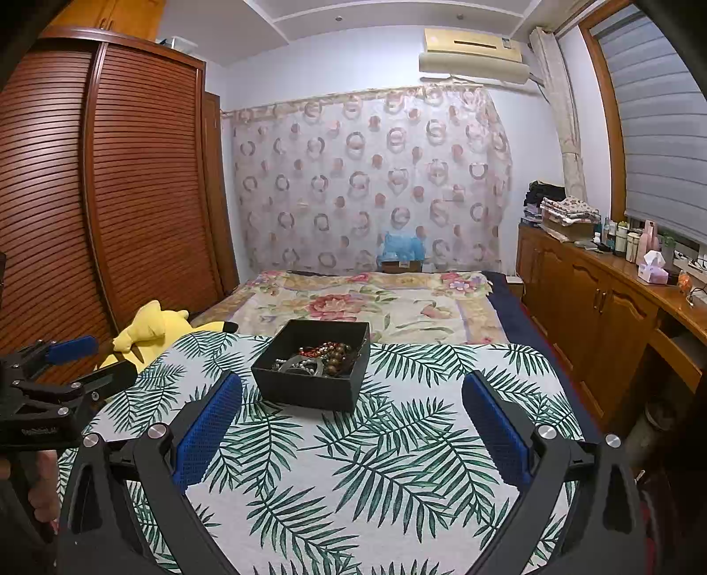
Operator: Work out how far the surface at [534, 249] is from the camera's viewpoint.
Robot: Relative to the camera, the surface at [534, 249] sits at a depth of 65.0 in.
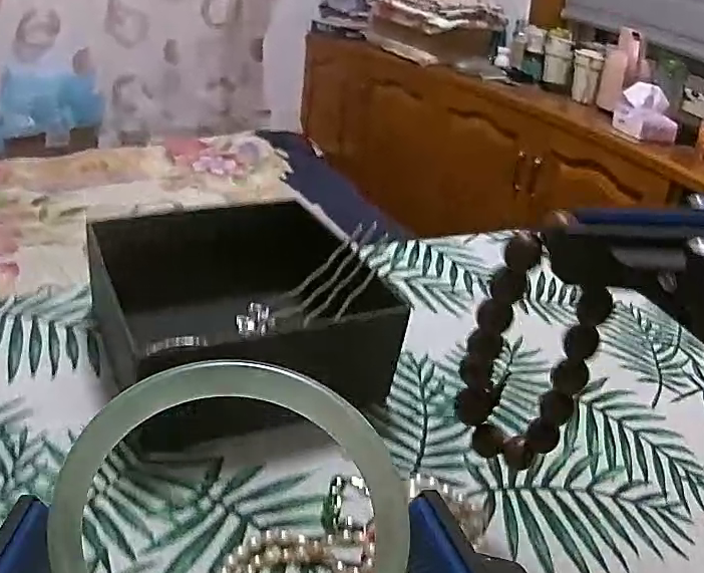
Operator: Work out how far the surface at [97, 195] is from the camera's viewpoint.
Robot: Relative to the camera, the surface at [97, 195] sits at a depth of 47.1 in.
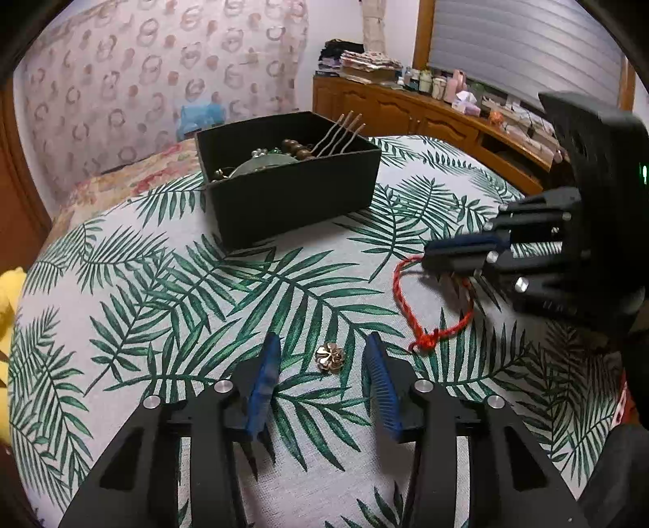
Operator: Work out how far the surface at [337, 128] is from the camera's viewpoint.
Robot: Relative to the camera, the surface at [337, 128] sits at a depth of 8.0 in.
